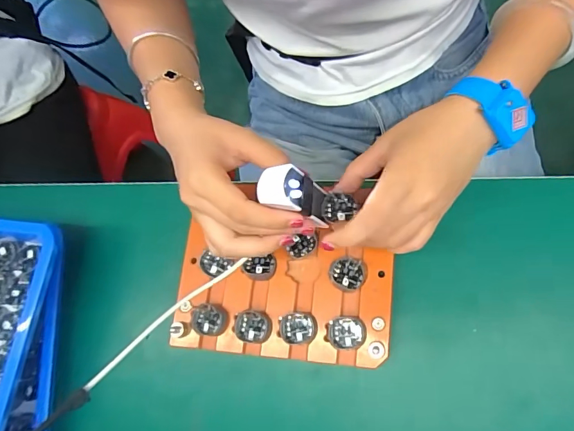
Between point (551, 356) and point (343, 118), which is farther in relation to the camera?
point (343, 118)

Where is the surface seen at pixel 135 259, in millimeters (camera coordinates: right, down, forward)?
(-151, 45, 437)

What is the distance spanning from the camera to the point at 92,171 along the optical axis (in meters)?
0.715

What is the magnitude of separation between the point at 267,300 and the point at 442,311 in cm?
14.9

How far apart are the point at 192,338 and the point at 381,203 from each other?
213mm

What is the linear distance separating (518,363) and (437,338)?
0.064 m

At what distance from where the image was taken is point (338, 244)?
26.1cm

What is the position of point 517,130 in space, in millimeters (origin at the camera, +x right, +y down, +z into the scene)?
(155, -57, 253)

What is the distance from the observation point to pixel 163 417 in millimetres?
365

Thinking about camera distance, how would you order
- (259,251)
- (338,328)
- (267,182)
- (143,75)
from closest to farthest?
(267,182), (259,251), (338,328), (143,75)

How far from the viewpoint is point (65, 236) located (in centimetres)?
43.3

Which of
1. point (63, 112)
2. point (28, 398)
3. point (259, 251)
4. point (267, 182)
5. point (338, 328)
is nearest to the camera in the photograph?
point (267, 182)

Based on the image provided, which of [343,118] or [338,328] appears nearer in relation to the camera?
[338,328]

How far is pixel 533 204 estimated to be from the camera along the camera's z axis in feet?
1.068

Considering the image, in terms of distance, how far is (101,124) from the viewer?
31.65 inches

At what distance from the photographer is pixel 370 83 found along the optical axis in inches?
15.86

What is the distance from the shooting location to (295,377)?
0.346 meters

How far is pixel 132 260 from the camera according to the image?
1.432ft

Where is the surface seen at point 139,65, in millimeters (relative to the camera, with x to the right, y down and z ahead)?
(-123, -128, 363)

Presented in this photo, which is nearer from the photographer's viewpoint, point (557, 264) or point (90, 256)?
point (557, 264)

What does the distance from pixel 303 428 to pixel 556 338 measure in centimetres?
21.9

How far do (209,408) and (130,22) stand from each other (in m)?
0.343

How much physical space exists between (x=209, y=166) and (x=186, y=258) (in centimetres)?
13.2
